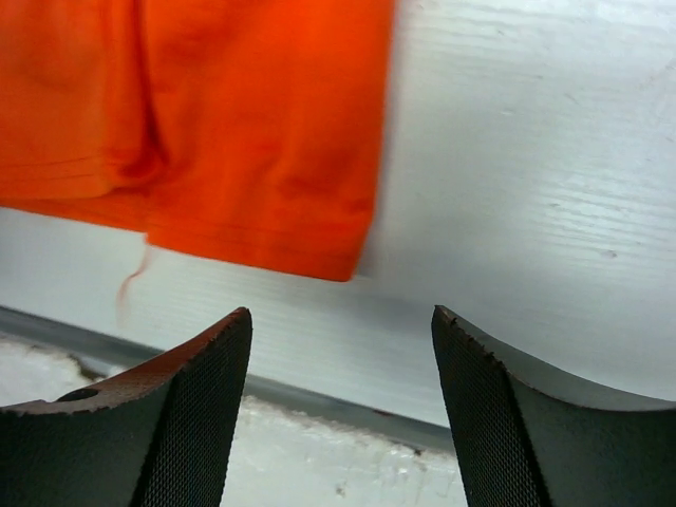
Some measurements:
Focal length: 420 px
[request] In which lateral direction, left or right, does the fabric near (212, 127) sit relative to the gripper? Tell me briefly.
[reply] Easy: left.
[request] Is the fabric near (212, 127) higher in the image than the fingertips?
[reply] Yes.
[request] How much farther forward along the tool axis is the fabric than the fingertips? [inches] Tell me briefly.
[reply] About 2.2 inches, forward only.
